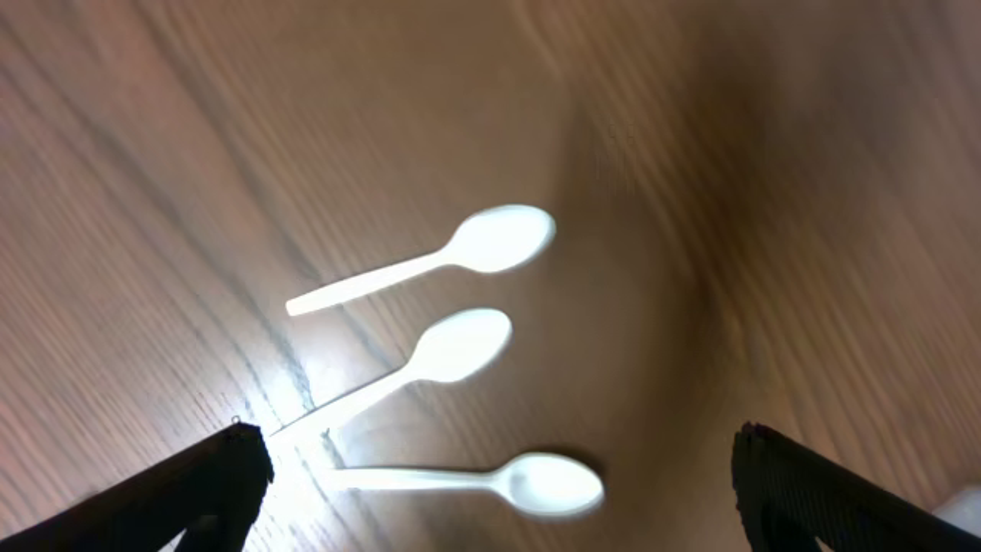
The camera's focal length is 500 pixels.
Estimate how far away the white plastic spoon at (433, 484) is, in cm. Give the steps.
True size ≈ 17.4 cm
Edge pixels: (322, 484), (601, 484)
Size in the image = 601 - 322 = 279 px
Distance = focal length * true size / size in the image = 500 * 17.4 / 279 = 31.2 cm
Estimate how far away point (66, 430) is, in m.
0.299
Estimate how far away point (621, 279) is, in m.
0.313
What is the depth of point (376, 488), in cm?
31.0
